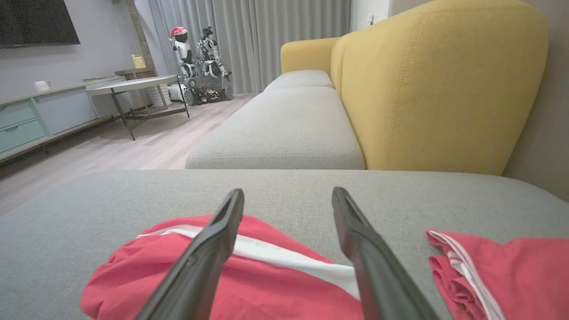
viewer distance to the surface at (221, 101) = 11 ft
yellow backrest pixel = (435, 84)
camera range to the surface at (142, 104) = 10 ft
